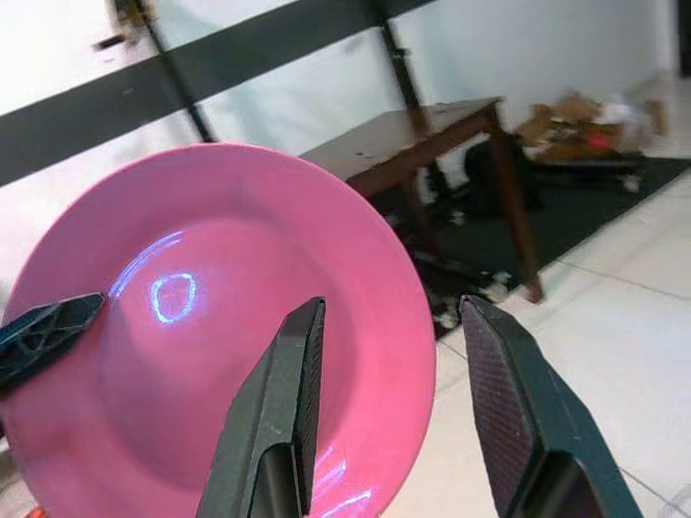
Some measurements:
depth to the dark wooden table @ (433, 135):
40in
the spot at (162, 417) range from camera:
7in
deeper object, the spot at (298, 335) vs the spot at (177, 231):
The spot at (177, 231)
direct distance the dark wooden table @ (433, 135)–the spot at (58, 251):
37in
